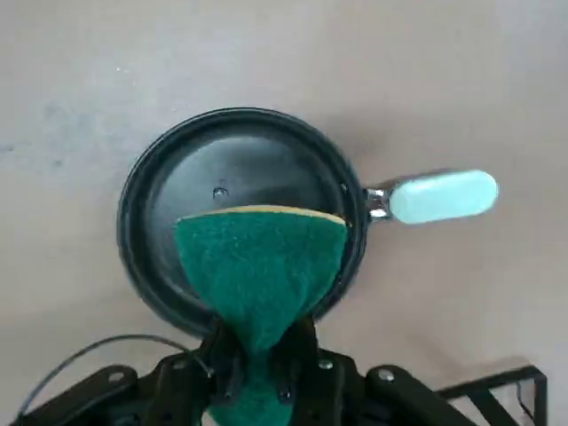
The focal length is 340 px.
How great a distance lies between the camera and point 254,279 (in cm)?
12.5

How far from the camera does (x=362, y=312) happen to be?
285mm

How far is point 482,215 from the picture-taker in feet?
0.89

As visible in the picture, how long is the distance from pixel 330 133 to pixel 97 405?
0.673 ft

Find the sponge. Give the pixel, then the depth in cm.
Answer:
(263,265), 12.5 cm

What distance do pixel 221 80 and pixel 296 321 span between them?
16.9 centimetres

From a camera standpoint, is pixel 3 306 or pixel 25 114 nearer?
pixel 25 114

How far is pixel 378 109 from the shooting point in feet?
0.79

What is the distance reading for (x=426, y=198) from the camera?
21.8 cm

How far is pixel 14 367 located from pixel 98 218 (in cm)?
14.2

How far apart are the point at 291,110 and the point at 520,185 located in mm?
190

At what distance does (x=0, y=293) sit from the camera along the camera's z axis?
0.818 feet

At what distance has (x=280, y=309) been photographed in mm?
124

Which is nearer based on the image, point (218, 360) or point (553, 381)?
point (218, 360)

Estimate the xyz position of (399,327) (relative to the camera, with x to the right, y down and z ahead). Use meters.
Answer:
(0.097, 0.095, 0.293)

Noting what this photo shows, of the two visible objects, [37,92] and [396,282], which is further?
[396,282]

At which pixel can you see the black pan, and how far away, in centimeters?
(235, 147), 23.6 centimeters

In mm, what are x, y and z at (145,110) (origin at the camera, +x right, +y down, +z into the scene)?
(-94, -71, 227)

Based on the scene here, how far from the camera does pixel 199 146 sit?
232mm
